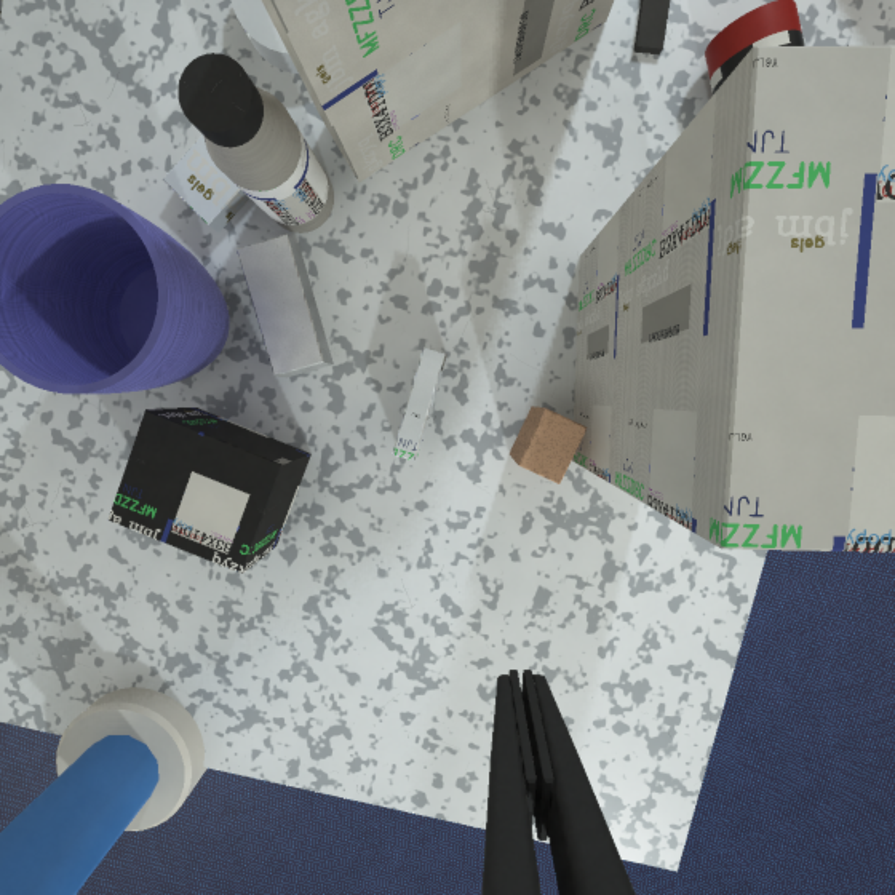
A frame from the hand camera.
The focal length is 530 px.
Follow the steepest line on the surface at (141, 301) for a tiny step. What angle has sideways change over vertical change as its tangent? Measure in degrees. 90 deg
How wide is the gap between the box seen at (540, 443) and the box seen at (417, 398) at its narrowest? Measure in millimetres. 55 mm
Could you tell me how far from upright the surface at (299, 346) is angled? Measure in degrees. 90 deg
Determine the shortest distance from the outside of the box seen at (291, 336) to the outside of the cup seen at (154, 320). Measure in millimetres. 16 mm
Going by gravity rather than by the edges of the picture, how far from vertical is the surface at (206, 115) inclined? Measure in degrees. 90 deg
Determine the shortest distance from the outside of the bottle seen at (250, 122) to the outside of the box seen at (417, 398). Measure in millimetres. 100 mm
